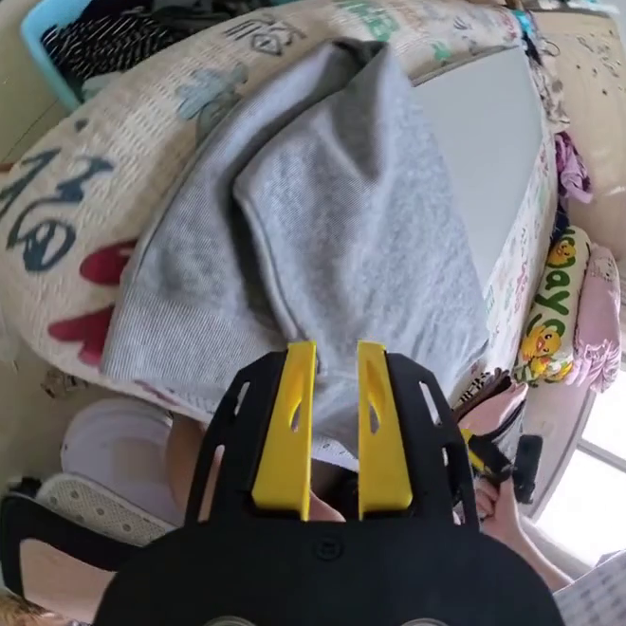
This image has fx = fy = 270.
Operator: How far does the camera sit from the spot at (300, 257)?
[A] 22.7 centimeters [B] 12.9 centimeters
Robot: [A]
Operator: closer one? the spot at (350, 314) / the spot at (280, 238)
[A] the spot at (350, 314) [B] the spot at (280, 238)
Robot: [B]
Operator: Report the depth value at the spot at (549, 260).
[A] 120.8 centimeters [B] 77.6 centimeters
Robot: [A]
